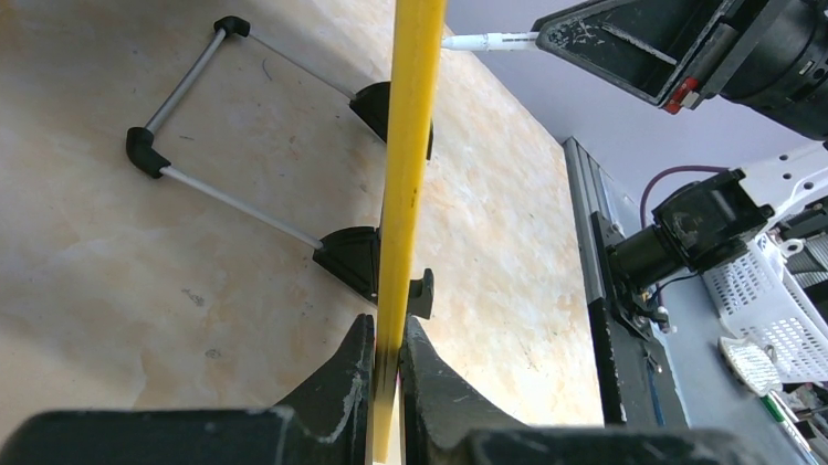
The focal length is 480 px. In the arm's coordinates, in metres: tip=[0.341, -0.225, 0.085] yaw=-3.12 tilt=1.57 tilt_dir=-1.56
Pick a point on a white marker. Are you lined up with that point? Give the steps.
White marker: at (491, 41)
Where the gripper would land, going straight down: (278, 408)
Offset right in the picture ≈ 0.051 m
Offset up in the picture ≈ 0.200 m
Picture right, in the arm's axes = (cos(yaw), sin(yaw)) = (cos(-3.12), sin(-3.12)) = (-1.000, -0.022)
Picture up, in the arm's axes = (-sin(yaw), cos(yaw)) = (0.022, -1.000)
Move = offset right * picture right + offset up * picture up = 0.051 * (-1.000, -0.022) + 0.200 * (0.022, -1.000) = (-0.047, -0.201) m
Goal = tip + move = (0.341, -0.225) + (-0.047, -0.201) = (0.294, -0.426) m
Length of the move = sqrt((-0.047)^2 + (-0.201)^2) = 0.206 m
Lined up (within 0.02 m)? 0.206 >= 0.02, so no
